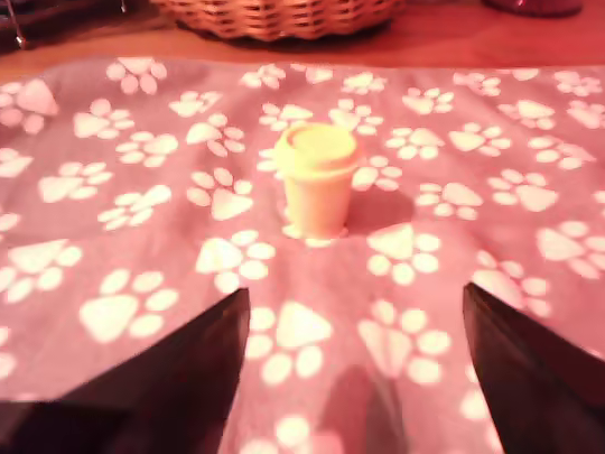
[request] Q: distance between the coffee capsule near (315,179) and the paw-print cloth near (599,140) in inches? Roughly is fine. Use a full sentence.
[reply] Measured point to point, the coffee capsule near (315,179) and the paw-print cloth near (599,140) are 7 inches apart.
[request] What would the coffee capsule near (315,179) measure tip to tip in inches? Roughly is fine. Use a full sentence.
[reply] Based on the photo, the length of the coffee capsule near (315,179) is estimated at 2 inches.
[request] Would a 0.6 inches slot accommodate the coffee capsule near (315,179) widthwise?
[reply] no
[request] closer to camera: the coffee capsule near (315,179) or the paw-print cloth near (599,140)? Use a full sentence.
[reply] Weighing the coffee capsule near (315,179) against the paw-print cloth near (599,140) for camera distance, the nearer is the coffee capsule.
